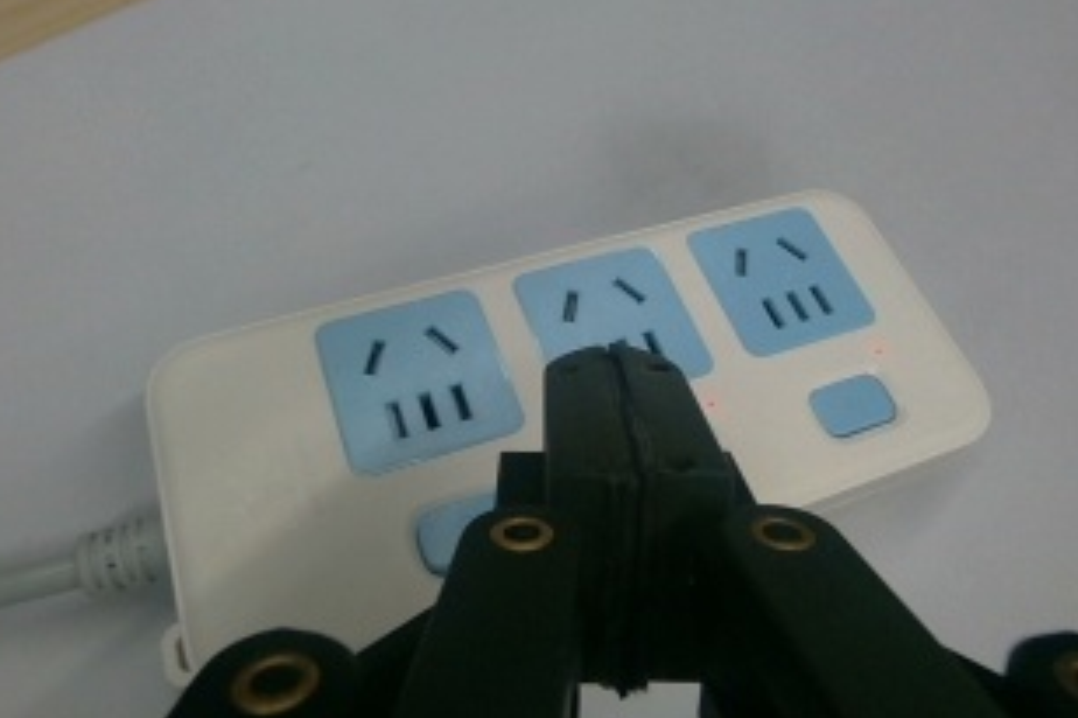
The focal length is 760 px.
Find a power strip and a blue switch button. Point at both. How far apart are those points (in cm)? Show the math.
Power strip: pixel (337, 415), depth ≈ 14.4 cm
Blue switch button: pixel (852, 404), depth ≈ 15.8 cm
Offset in the image plane ≈ 10.4 cm
Depth offset = 15.8 - 14.4 = 1.4 cm
Total distance = √(offset in the image plane² + depth offset²) = √(10.4² + 1.4²) = 10.5 cm
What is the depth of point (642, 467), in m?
0.079
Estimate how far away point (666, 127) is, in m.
0.233
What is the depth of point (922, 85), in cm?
25.6
